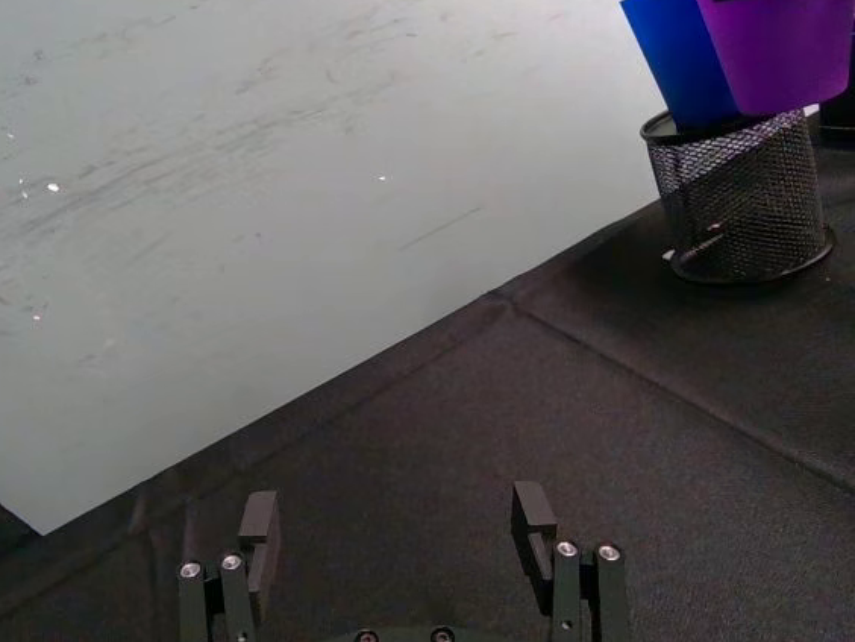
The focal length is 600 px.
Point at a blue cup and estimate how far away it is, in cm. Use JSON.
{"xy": [673, 44], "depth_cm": 32.0}
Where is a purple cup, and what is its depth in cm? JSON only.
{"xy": [779, 31], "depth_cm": 28.2}
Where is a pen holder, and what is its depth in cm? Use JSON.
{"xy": [734, 196], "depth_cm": 32.9}
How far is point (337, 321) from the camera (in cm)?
74.3
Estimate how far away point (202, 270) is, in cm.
67.3
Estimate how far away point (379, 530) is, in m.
0.303
